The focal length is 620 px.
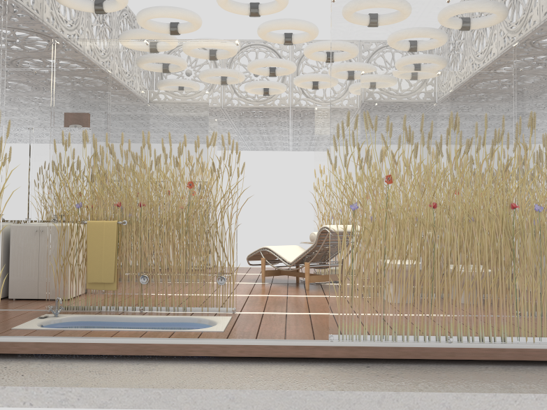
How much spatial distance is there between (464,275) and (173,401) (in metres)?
2.25

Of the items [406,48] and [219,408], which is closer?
[219,408]

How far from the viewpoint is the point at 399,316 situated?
459 centimetres

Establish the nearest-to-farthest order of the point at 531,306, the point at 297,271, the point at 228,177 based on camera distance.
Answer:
the point at 531,306 < the point at 228,177 < the point at 297,271

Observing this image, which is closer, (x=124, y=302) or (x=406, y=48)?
(x=406, y=48)

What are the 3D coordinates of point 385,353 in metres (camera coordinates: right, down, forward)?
(0.83, 1.10, 4.60)

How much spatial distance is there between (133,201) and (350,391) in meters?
2.95

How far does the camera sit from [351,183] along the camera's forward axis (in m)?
4.61

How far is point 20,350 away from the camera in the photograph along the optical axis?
184 inches

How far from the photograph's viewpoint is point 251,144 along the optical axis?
16.8 metres

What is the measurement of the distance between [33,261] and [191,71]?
267cm

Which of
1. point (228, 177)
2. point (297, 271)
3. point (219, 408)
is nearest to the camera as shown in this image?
point (219, 408)

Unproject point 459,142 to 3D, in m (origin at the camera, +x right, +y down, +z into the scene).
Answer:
(1.39, -0.46, 4.59)

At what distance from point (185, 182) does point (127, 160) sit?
60cm

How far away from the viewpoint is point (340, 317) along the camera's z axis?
4598 mm

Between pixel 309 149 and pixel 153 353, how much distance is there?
1347 cm

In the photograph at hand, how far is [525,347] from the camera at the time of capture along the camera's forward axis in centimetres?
458

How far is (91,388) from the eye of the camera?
156 inches

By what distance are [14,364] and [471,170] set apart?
11.9 feet

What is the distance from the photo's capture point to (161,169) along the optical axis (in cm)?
591

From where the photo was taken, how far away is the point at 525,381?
4.17 meters

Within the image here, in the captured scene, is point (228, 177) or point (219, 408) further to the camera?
point (228, 177)

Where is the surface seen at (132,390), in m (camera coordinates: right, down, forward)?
(-0.89, 1.17, 3.96)
